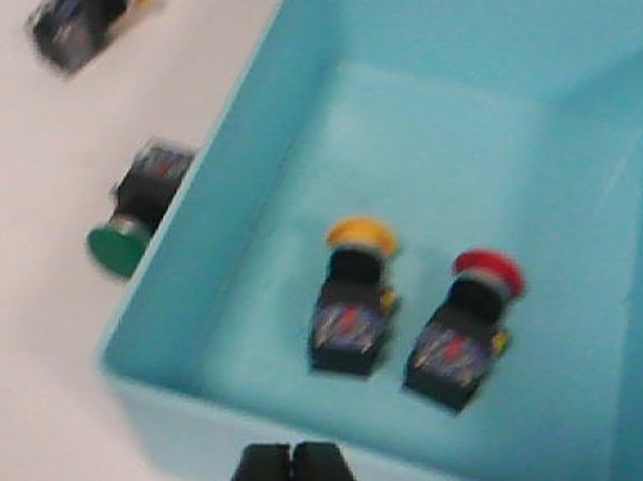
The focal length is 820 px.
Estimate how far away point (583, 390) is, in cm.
42.7
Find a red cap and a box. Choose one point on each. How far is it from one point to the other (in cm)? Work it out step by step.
Red cap: pixel (492, 262), depth ≈ 42.6 cm
Box: pixel (518, 99), depth ≈ 53.0 cm
Offset in the image plane ≈ 11.8 cm
Depth offset = 53.0 − 42.6 = 10.4 cm
Straight-line distance = √(offset in the image plane² + depth offset²) = √(11.8² + 10.4²) = 15.7 cm
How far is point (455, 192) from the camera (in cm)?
49.6
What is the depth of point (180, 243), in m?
0.367
